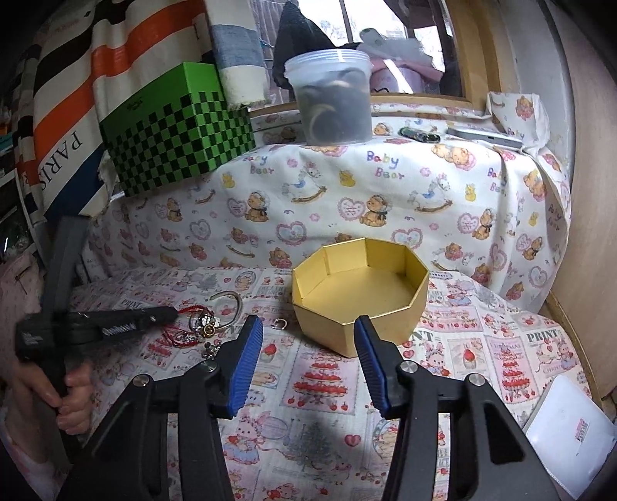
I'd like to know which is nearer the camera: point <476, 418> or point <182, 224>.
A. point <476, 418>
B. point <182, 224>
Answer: A. point <476, 418>
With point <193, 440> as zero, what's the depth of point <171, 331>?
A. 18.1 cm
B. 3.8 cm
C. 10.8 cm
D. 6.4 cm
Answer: A. 18.1 cm
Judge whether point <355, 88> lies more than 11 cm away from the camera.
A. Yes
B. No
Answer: A. Yes
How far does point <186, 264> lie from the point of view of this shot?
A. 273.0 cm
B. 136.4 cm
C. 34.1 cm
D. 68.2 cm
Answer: C. 34.1 cm
